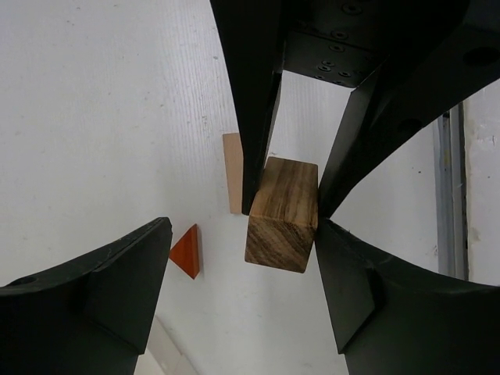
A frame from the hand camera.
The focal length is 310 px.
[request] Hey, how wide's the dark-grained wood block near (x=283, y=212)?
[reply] 1.2 inches
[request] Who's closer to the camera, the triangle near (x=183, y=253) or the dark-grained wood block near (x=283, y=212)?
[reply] the dark-grained wood block
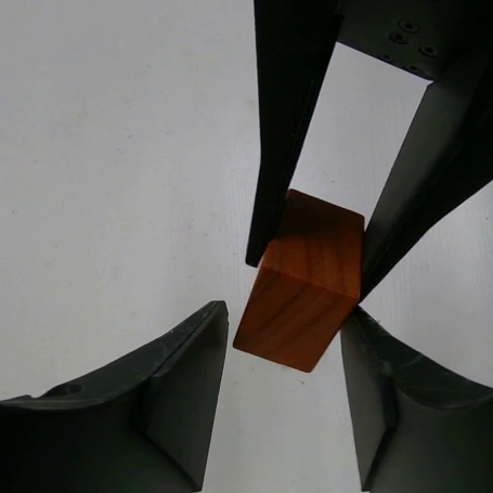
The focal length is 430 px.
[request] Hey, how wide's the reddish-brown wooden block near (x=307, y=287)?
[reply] 1.2 inches
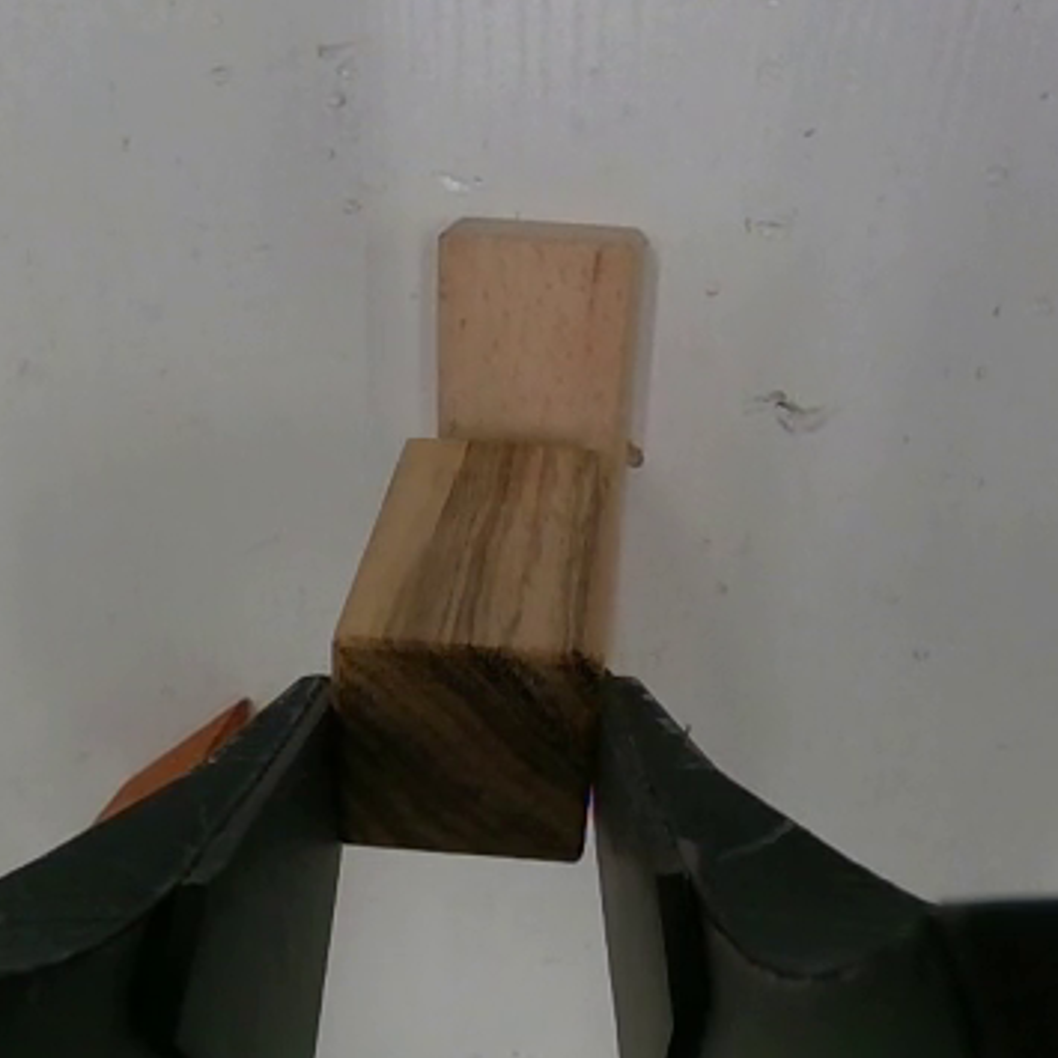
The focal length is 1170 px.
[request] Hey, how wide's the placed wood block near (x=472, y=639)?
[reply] 1.2 inches
